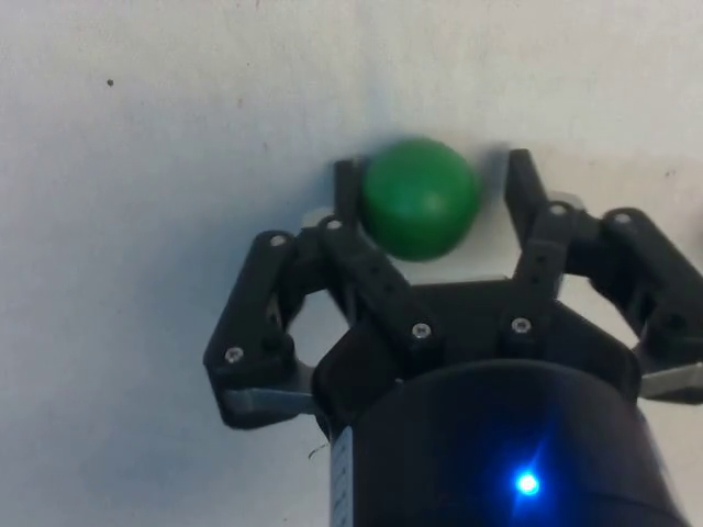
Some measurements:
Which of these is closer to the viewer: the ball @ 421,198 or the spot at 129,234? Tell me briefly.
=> The ball @ 421,198, by the look of it.
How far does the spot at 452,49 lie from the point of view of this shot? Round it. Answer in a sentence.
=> Its depth is about 23 centimetres.
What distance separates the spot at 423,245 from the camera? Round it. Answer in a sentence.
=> I'd estimate 24 centimetres.
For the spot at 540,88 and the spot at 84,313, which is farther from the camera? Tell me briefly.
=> Probably the spot at 84,313.
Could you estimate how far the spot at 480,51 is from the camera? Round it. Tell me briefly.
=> 23 centimetres from the camera.
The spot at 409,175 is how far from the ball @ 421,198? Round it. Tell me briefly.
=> roughly 1 centimetre
